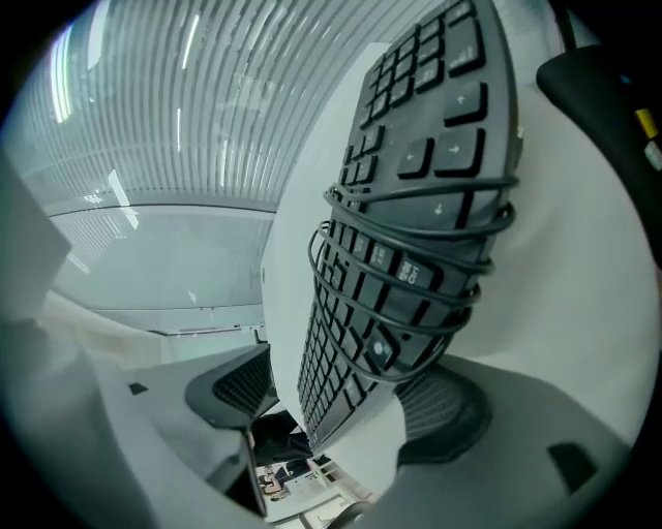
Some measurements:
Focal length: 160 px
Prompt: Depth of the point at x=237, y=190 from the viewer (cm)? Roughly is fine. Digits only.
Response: 35

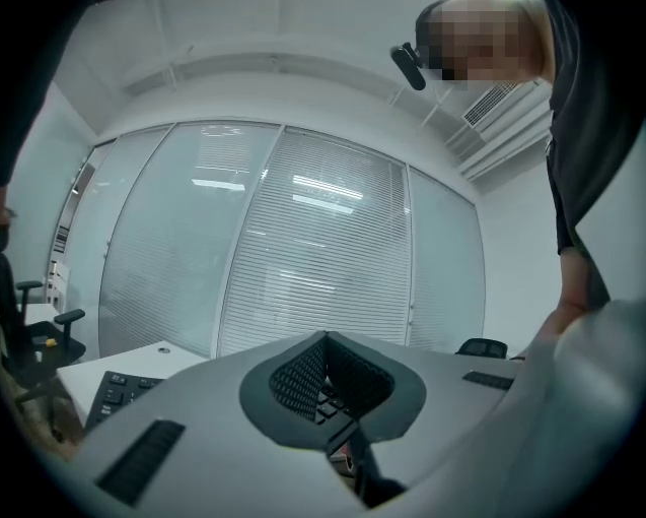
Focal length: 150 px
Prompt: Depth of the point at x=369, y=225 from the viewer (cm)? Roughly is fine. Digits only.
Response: 88

